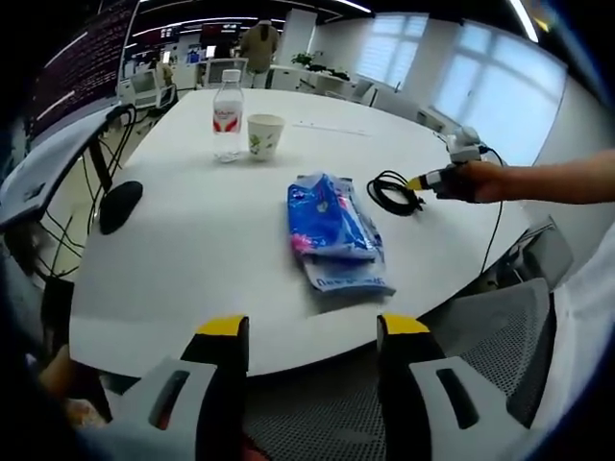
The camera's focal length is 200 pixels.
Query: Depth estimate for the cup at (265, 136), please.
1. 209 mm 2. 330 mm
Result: 2
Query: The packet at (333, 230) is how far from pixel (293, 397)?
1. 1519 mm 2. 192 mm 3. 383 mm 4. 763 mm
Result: 2
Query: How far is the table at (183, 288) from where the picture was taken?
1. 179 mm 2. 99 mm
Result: 1
